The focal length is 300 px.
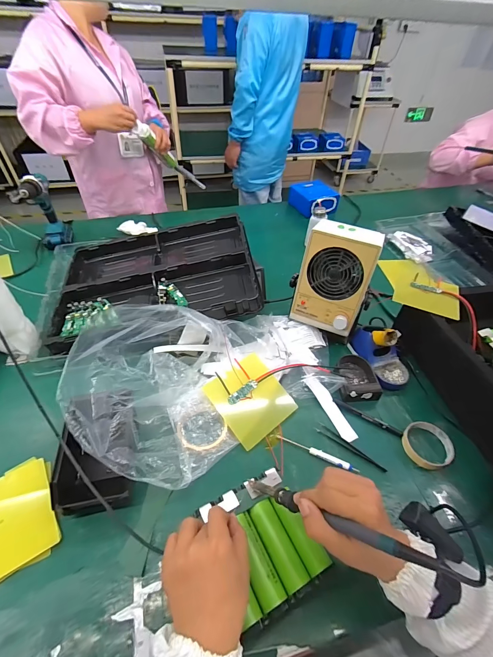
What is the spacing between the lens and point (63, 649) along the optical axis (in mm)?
356

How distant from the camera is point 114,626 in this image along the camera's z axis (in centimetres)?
37.2

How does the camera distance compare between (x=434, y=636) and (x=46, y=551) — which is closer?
(x=434, y=636)

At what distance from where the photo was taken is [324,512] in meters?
0.319

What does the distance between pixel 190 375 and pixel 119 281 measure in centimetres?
30.5

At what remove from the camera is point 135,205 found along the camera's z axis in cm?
118.5

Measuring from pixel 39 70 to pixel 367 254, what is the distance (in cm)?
104.7

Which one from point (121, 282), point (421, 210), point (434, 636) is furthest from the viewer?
point (421, 210)

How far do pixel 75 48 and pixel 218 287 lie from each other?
89.3 cm

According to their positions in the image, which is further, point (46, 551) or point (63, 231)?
point (63, 231)

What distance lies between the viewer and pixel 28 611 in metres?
0.381

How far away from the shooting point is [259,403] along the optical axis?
0.566 metres

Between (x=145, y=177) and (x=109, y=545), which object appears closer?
(x=109, y=545)

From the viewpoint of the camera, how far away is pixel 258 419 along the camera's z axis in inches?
21.86

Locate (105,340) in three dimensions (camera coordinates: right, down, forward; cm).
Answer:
(-24.5, 2.0, 52.6)

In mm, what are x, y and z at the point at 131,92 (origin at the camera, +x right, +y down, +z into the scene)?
(-395, -809, 1038)

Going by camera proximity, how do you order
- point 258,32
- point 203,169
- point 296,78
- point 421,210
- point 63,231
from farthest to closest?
point 203,169
point 421,210
point 296,78
point 258,32
point 63,231

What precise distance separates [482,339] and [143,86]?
1.367 meters

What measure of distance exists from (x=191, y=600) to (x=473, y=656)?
290 millimetres

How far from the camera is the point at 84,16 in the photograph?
0.926 meters

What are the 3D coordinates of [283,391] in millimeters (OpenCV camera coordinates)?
(73, 122, 587)

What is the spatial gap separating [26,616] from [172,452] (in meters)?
0.249

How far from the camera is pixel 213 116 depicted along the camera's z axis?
212.0cm
